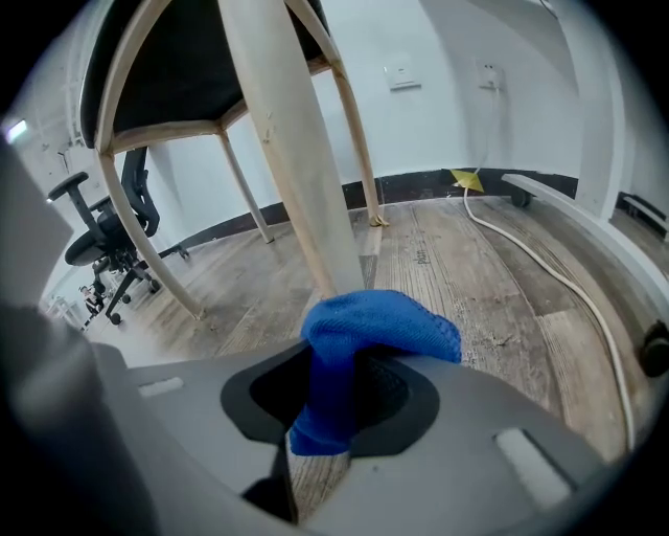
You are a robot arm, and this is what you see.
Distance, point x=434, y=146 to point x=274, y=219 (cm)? distance from point x=434, y=146 to point x=274, y=219 is roughly 64.1 cm
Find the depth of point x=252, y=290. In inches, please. The z-distance from the camera to point x=252, y=290 is 11.5 in.
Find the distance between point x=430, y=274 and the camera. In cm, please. Along the camera's viewing axis, point x=430, y=274 is 20.0 cm out.
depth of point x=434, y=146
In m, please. Point x=434, y=146 appears at a camera distance of 0.335 m.
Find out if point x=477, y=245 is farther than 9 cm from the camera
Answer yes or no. Yes
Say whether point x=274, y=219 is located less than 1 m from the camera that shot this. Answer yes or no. Yes
